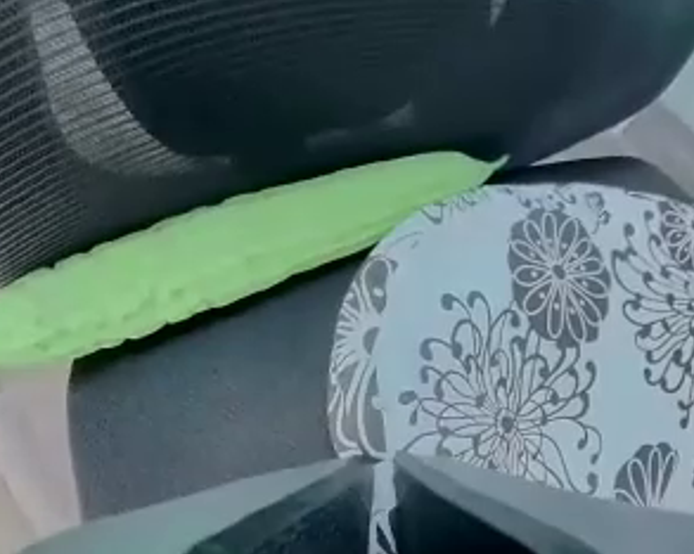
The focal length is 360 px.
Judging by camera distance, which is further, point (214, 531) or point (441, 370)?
point (441, 370)

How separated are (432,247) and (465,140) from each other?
3.53 inches

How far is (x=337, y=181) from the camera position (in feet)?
0.62

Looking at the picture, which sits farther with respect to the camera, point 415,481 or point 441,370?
point 441,370

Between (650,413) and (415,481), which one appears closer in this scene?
(415,481)

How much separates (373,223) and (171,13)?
131 millimetres

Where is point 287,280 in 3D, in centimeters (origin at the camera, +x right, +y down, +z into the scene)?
(-3.1, 0.2, 18.6)

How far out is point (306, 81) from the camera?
0.14 metres

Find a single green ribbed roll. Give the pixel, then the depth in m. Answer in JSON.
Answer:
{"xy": [216, 254], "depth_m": 0.157}

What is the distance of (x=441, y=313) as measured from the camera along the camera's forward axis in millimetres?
158

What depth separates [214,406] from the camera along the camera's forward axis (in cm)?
15.0

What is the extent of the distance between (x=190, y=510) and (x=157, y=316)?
9.6 cm

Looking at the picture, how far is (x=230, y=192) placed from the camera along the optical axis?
0.548ft

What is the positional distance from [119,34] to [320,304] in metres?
0.14

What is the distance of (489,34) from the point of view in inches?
5.99

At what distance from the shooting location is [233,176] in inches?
6.28

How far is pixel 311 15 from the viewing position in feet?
0.38

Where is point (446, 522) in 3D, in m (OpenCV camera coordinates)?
(0.025, 0.063, 0.078)
